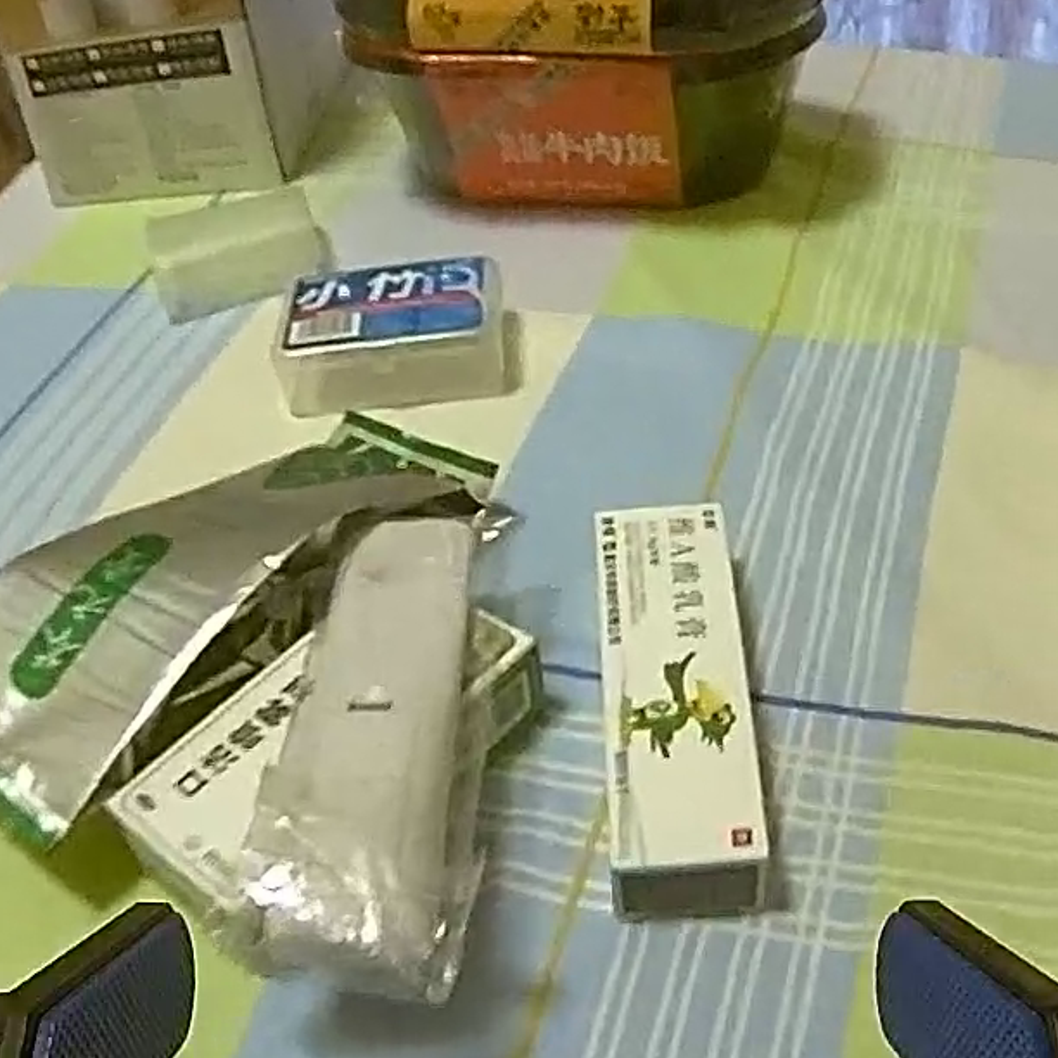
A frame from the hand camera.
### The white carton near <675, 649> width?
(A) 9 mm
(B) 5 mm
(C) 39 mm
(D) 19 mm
C

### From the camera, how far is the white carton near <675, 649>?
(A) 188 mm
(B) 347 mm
B

